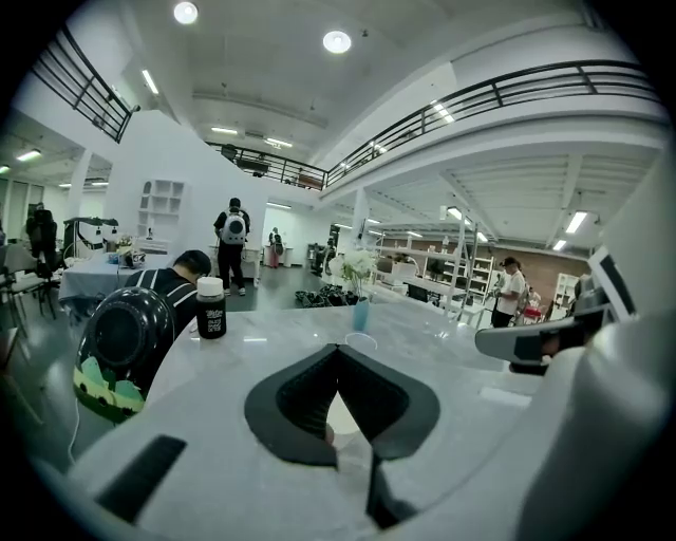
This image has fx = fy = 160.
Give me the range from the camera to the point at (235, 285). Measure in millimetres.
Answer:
2785 millimetres.
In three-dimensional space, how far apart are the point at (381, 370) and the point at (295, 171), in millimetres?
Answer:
5682 millimetres.
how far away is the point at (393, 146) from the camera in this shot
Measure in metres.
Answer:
2.687 metres.
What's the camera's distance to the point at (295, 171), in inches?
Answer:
182.1 inches.
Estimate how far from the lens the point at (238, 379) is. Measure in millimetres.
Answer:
251 millimetres.
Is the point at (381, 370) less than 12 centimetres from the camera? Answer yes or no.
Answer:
Yes.
